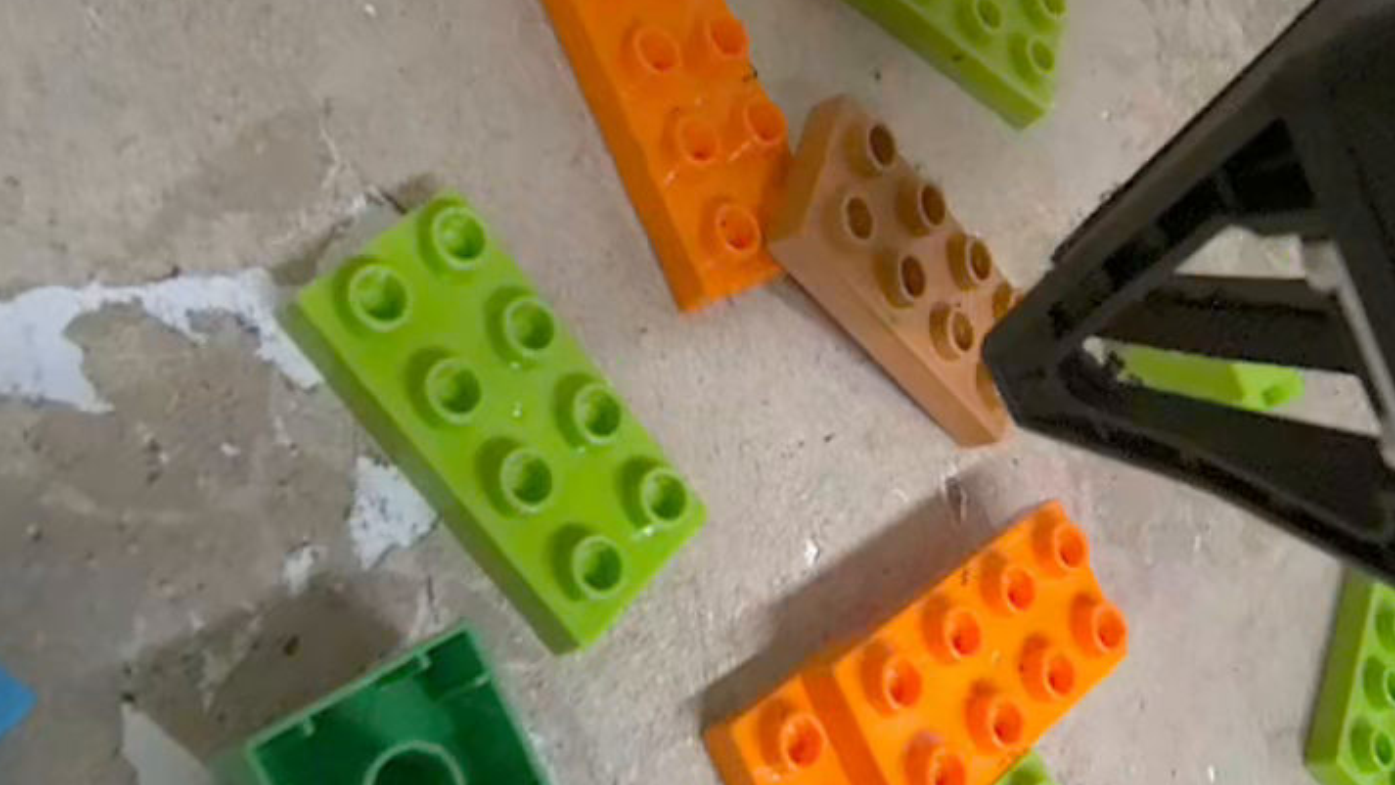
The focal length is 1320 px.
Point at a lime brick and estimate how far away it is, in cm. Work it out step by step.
Pixel: (429, 331)
Edge pixels: (364, 248), (637, 595)
Apparent span = sqrt((637 - 364)**2 + (595 - 248)**2) = 442 px
Actual span ~ 6.1 cm
Depth = focal length * actual span / apparent span = 1320 * 6.1 / 442 = 18.2 cm
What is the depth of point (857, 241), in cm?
22.7
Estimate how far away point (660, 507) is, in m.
0.209
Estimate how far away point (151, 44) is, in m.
0.191
